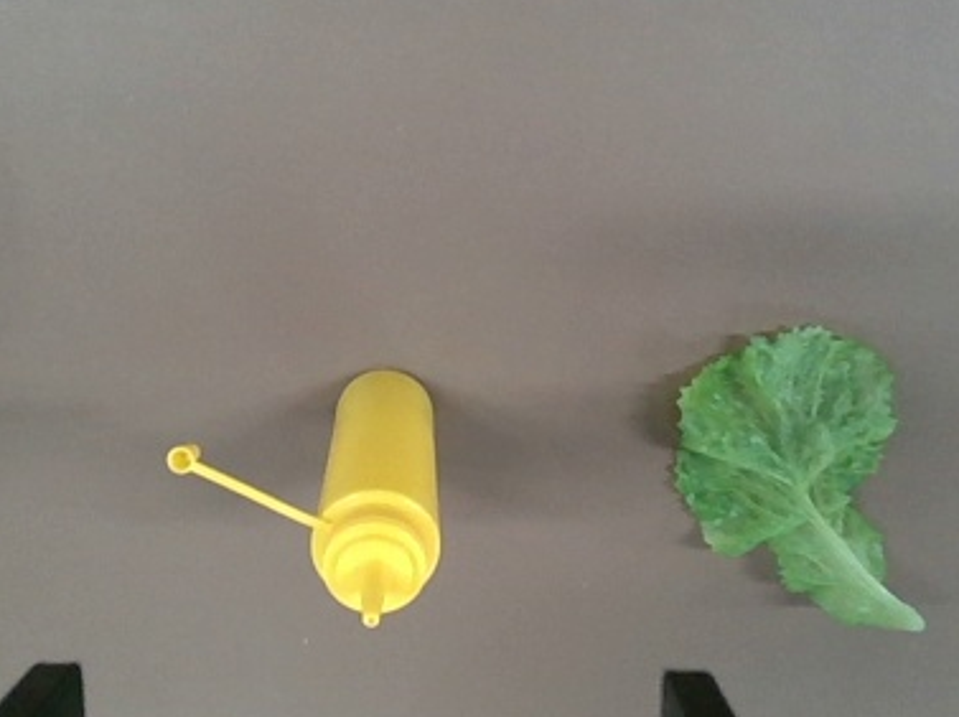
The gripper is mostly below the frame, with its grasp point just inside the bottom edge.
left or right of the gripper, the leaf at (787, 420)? Right
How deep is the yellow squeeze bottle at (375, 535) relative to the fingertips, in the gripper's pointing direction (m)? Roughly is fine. 0.18 meters
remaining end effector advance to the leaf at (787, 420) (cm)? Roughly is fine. 31 centimeters
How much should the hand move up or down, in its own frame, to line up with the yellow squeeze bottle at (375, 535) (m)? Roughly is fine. 0.03 meters down
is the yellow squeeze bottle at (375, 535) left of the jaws Yes
